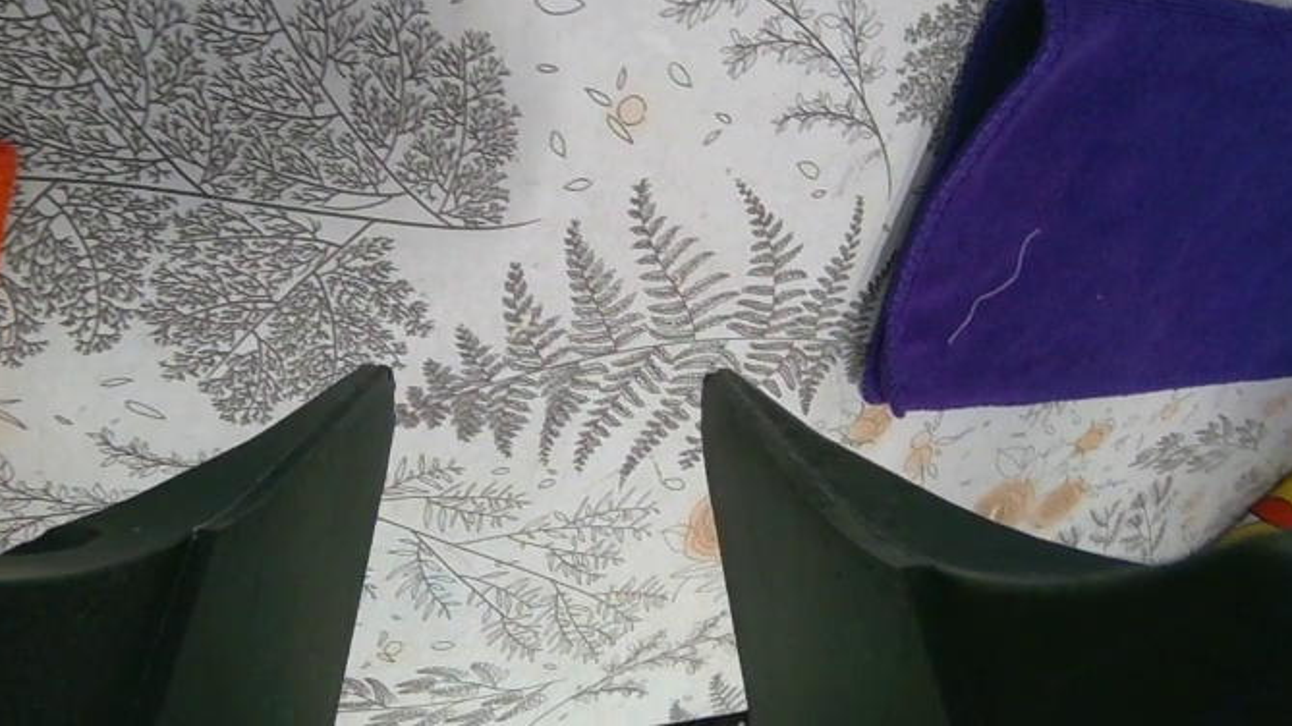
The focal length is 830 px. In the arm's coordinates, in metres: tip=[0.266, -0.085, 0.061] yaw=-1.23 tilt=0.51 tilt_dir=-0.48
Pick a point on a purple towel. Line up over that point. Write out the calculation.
Purple towel: pixel (1138, 257)
Spot straight below the gripper: (457, 241)
Gap right in the picture ≈ 0.242 m
Gap up in the picture ≈ -0.051 m
Picture right, in the arm's axes = (cos(yaw), sin(yaw)) = (cos(-1.23), sin(-1.23)) = (0.334, -0.942)
Picture up, in the arm's axes = (-sin(yaw), cos(yaw)) = (0.942, 0.334)
Move = gap right × picture right + gap up × picture up = 0.242 × (0.334, -0.942) + (-0.051) × (0.942, 0.334) = (0.033, -0.245) m
Goal = tip + move = (0.266, -0.085) + (0.033, -0.245) = (0.299, -0.330) m
Length of the move = √(0.033² + (-0.245)²) = 0.247 m
Already lined up (within 0.02 m)? 0.247 ≥ 0.02, so no
